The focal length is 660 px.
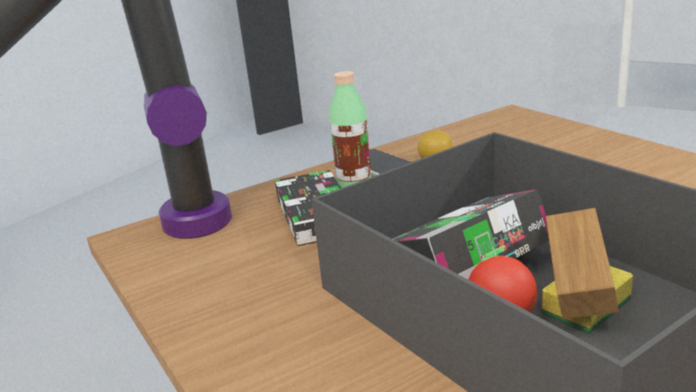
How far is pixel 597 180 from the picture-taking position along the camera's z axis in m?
0.790

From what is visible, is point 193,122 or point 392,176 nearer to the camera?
point 392,176

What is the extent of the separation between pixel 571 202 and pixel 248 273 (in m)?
0.420

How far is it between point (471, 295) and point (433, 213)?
31.7cm

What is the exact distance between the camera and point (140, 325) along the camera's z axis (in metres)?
0.787

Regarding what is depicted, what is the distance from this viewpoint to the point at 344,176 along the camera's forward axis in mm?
1067

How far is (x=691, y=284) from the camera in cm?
72.9

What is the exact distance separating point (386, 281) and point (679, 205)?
32.7 cm

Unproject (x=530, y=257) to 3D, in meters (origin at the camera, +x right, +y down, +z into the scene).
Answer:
(0.228, 0.076, 0.828)

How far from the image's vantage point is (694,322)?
0.506 meters

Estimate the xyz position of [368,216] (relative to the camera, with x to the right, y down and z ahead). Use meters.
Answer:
(0.025, 0.025, 0.816)

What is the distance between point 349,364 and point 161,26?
0.499m

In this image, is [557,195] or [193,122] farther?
[193,122]

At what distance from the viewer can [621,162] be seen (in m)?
1.078

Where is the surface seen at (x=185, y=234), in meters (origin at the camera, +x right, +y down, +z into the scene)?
(-0.236, 0.056, 0.961)

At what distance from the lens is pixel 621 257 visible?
2.611 ft

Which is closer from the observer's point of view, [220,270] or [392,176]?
[392,176]

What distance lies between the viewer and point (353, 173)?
1.061 metres

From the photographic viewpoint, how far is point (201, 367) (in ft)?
2.270

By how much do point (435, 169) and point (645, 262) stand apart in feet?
0.894

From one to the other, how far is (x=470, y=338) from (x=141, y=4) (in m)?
0.584
